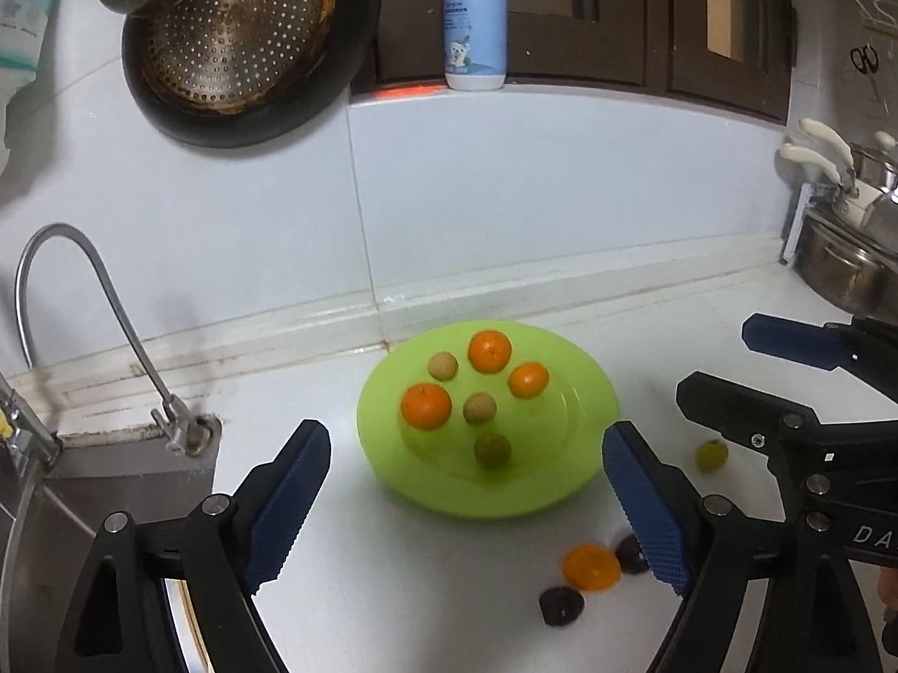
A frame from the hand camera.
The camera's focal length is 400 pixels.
If you edit the photo so the green fruit seen at (x=711, y=455) and the orange seen at (x=426, y=406) trade places, would the green fruit seen at (x=711, y=455) then be on the right or left of the orange seen at (x=426, y=406)?

Left.

Which direction, as seen by the camera, would carry the orange seen at (x=426, y=406) toward the green fruit seen at (x=711, y=455) rather than away from it: right or left?

Right.

